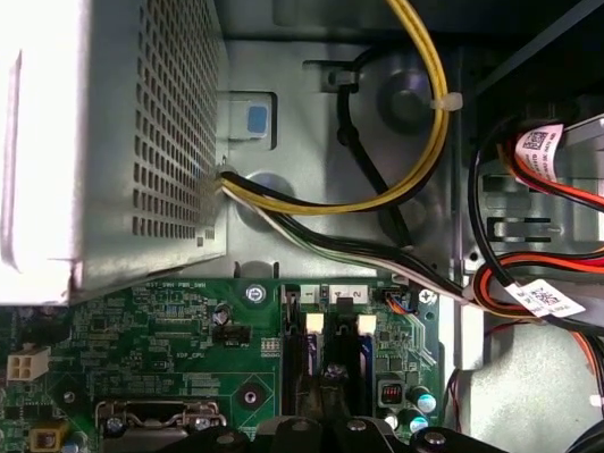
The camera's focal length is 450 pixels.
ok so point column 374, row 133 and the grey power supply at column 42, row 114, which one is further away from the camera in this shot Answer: Point column 374, row 133.
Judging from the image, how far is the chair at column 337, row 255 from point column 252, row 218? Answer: I can't find the chair in this picture.
